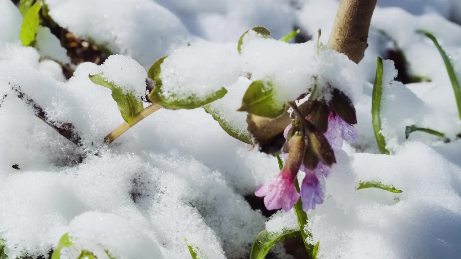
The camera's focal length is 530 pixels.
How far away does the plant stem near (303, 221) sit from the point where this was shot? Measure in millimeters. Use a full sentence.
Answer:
The plant stem near (303, 221) appears at a camera distance of 169 mm.
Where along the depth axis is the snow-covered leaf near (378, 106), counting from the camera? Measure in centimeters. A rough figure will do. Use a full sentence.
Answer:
Looking through the camera, the snow-covered leaf near (378, 106) is about 21 cm away.
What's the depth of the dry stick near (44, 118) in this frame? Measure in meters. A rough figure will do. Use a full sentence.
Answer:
The dry stick near (44, 118) has a depth from the camera of 0.17 m.
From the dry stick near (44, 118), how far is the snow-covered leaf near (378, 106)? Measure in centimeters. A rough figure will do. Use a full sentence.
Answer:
Going straight from the dry stick near (44, 118) to the snow-covered leaf near (378, 106) covers 13 cm.
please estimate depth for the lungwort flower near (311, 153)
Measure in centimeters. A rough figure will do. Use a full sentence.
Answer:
The estimated depth of the lungwort flower near (311, 153) from the camera is 14 cm.
